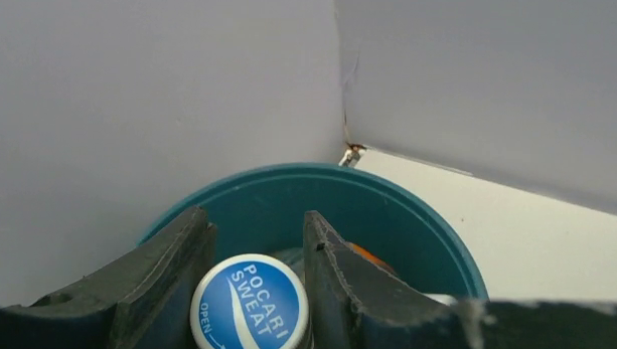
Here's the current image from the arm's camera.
Q: The surface at <566, 263> is how far from the camera?
A: 57.0 cm
Q: the surface at <284, 16> further from lens than the surface at <118, 43>
A: yes
Q: What is the depth value of the surface at <605, 192>?
A: 60.6 cm
Q: What's the 3D distance the surface at <284, 16> to the surface at <118, 43>?
A: 24.0 cm
Q: Straight-line distance, the surface at <93, 99> to the surface at <247, 215>?
A: 15.3 cm
Q: The surface at <118, 136> — depth?
A: 35.4 cm
